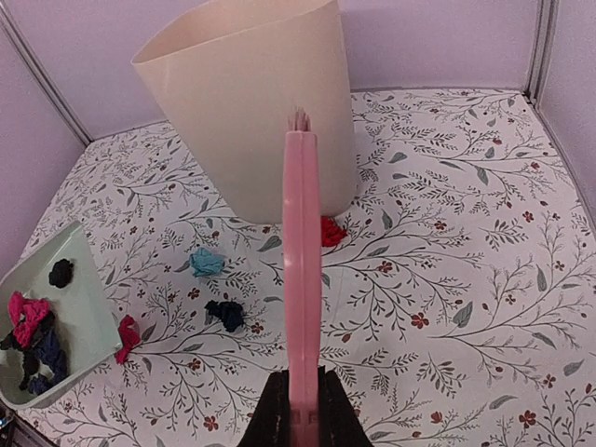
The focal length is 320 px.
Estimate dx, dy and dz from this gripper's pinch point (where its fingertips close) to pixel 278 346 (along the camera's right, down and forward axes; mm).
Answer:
(-23, 84, 234)

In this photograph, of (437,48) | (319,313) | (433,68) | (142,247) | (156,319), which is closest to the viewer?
(319,313)

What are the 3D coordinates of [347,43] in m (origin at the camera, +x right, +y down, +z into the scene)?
(0.091, -0.335, 0.528)

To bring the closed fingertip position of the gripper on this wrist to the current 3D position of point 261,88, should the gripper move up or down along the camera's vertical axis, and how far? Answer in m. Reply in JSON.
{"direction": "up", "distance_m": 0.162}

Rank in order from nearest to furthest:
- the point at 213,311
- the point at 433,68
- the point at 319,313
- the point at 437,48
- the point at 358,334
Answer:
the point at 319,313 → the point at 358,334 → the point at 213,311 → the point at 437,48 → the point at 433,68

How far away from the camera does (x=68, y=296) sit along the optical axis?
8.27 inches

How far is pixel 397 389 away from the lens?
0.271 m

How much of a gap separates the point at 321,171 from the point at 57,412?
0.508 meters

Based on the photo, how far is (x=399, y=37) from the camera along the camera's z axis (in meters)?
0.500

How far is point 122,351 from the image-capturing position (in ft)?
1.147

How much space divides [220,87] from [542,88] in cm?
62.7

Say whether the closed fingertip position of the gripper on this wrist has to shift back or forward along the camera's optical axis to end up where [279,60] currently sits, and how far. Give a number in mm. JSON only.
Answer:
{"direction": "forward", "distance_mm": 131}

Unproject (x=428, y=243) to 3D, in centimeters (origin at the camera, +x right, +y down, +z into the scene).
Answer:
(15.5, 2.6, 35.8)

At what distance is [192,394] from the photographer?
31.0 cm

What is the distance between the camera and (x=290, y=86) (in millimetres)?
245

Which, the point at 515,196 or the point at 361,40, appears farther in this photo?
the point at 361,40

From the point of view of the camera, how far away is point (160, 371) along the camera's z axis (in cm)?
33.5

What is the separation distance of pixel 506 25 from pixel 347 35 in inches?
12.16

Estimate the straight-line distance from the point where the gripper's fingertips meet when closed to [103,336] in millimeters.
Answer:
170

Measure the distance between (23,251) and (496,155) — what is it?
0.999 metres

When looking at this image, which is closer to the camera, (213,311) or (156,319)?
(213,311)

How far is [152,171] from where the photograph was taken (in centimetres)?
58.9

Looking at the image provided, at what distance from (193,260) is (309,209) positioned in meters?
0.359

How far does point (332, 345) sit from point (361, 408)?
0.241 feet

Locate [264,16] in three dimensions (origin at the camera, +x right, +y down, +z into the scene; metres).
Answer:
(-0.046, -0.269, 0.355)

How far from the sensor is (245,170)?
33.2 cm

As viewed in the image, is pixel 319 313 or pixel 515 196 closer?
pixel 319 313
